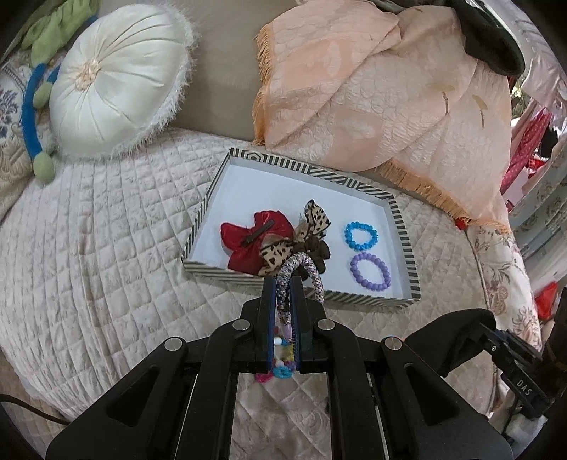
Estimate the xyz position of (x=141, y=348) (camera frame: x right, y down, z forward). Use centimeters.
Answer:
(-15.0, 12.6, 17.6)

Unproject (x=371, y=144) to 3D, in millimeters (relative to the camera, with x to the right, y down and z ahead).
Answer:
(188, -180, 397)

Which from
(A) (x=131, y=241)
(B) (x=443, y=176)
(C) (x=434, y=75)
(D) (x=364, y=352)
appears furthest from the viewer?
(B) (x=443, y=176)

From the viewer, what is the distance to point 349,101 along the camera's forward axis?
367 millimetres

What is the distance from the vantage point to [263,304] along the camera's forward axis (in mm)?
92

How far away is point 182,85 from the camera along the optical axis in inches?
12.34

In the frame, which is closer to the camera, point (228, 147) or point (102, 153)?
point (102, 153)

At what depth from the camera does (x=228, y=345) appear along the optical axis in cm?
6.8

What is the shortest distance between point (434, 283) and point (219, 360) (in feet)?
1.40

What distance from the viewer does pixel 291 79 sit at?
32.6 cm

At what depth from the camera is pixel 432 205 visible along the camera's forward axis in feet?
1.66

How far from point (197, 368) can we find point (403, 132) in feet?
1.58

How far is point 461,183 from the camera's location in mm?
432

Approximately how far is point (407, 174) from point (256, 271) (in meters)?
0.41

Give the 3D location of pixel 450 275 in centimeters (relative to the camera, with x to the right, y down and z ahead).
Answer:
(36.9, 9.4, 36.3)

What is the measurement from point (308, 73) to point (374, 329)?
43.4cm

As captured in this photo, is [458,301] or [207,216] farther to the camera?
[458,301]

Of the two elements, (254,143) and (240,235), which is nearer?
(240,235)

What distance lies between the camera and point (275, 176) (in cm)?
38.9

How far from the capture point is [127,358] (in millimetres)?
164

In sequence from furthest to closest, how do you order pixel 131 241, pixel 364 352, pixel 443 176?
pixel 443 176 → pixel 131 241 → pixel 364 352

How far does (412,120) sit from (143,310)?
552 mm

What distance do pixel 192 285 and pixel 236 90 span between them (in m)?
0.40
